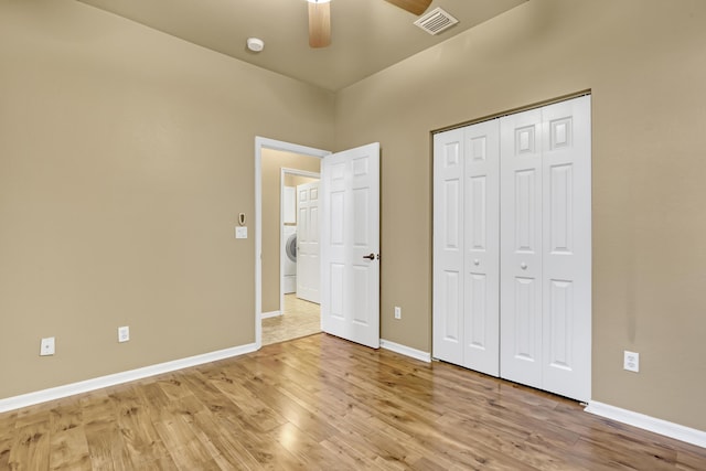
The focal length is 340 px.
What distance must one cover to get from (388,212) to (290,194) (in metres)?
3.22

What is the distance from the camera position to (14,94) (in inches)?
90.1

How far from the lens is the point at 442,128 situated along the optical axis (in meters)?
3.07

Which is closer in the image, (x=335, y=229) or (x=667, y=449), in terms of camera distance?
(x=667, y=449)

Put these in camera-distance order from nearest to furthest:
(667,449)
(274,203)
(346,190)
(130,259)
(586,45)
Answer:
(667,449), (586,45), (130,259), (346,190), (274,203)

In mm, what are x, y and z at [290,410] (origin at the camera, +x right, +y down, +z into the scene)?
(-409, 1150, 2256)

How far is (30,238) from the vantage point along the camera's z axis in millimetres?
2338

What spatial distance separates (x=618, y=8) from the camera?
2.13 meters

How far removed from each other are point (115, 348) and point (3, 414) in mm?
666

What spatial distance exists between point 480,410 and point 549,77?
233 cm

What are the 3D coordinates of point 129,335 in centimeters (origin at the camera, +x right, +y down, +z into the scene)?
(-177, 80, 272)

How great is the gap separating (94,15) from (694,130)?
4007mm

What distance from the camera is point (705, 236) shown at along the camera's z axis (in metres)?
1.87

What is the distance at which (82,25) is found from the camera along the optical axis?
99.0 inches

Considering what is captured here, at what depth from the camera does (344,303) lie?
377cm

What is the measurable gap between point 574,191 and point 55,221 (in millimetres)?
3606

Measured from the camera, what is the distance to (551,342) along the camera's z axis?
8.07 ft

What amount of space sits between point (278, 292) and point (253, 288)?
149 cm

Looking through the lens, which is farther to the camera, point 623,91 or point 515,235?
point 515,235

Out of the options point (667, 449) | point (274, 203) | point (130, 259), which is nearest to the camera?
point (667, 449)

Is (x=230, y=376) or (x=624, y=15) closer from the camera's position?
(x=624, y=15)

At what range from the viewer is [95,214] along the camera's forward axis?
2.58 meters

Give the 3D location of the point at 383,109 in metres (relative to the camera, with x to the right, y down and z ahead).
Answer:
(0.31, -1.30, 3.56)
